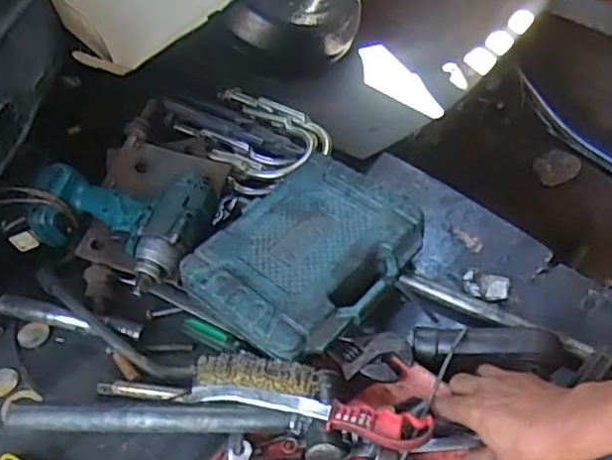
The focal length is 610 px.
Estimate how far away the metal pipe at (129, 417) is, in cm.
58.3
